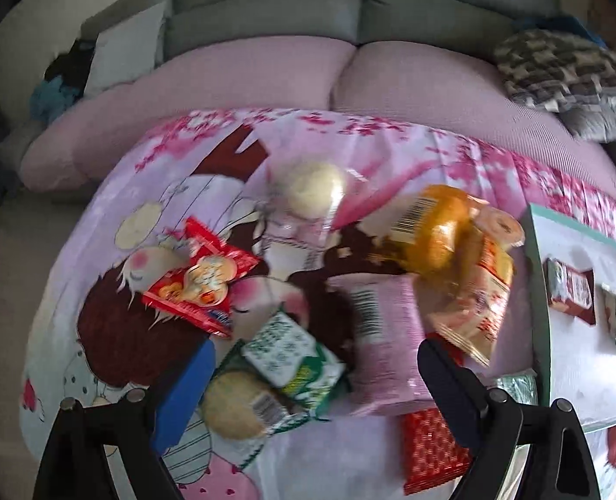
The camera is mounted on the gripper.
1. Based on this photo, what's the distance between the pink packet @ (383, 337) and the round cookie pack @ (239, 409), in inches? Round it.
4
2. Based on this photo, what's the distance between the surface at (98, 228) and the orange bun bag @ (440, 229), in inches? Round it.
14
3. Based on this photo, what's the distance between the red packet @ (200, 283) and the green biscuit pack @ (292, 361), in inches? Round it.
3
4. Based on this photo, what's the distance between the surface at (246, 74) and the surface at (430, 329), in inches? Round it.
23
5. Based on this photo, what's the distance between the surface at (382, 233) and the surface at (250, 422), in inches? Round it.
7
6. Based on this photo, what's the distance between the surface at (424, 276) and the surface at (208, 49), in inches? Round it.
37
